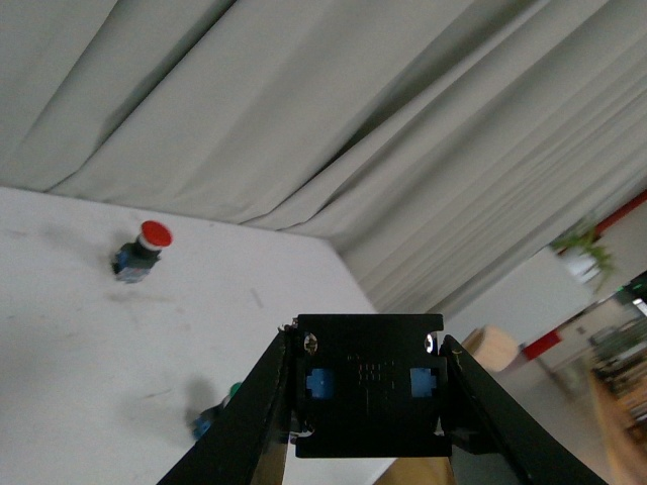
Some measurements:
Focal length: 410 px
Question: Report the depth difference of the point at (328, 274) with respect to the point at (198, 53).
Answer: approx. 53 centimeters

Question: Report the depth difference of the point at (142, 130) with respect to the point at (132, 69).
Answer: approx. 7 centimeters

Question: What is the distance between the camera and the point at (41, 413)?
Answer: approx. 32 centimeters

